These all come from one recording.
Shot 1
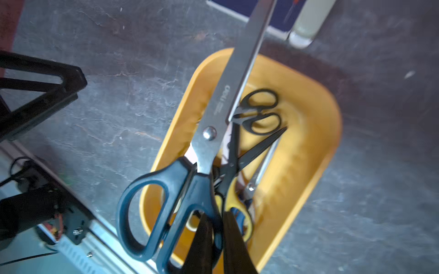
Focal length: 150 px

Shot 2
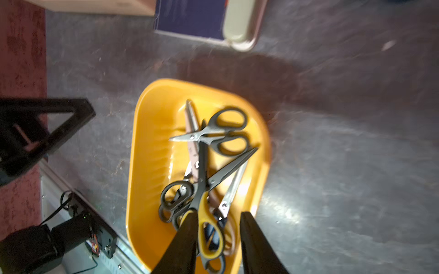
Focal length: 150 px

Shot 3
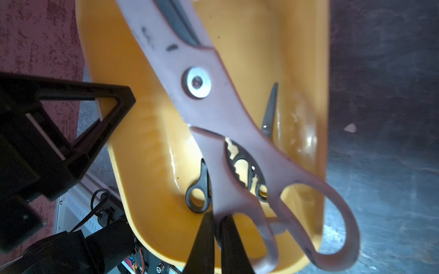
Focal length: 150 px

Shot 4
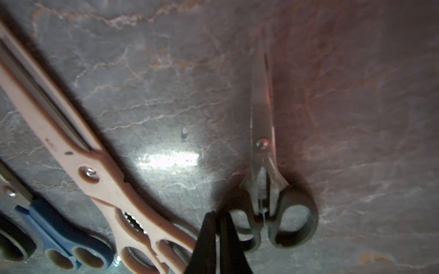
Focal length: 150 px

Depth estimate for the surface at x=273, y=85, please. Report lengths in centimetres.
~6.7cm.
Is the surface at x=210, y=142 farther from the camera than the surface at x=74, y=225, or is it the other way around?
The surface at x=74, y=225.
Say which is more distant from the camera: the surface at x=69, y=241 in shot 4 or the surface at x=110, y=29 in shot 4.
The surface at x=69, y=241 in shot 4.
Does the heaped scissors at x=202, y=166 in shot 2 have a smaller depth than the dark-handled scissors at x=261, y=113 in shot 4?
No.
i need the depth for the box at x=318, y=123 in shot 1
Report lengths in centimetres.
~18.2cm.
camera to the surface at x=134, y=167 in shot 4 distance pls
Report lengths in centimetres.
~9.7cm.
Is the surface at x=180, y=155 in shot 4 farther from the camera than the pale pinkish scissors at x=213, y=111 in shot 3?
Yes.
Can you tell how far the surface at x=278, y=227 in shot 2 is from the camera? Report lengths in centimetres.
~19.8cm.
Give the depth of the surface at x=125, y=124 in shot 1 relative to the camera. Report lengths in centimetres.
~28.4cm.
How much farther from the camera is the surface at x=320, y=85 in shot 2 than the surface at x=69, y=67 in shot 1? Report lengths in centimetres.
3.3cm.
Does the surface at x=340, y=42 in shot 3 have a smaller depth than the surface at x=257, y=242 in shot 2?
No.
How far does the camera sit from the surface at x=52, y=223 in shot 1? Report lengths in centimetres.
~30.1cm.
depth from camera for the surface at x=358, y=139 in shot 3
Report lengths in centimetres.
~15.0cm.
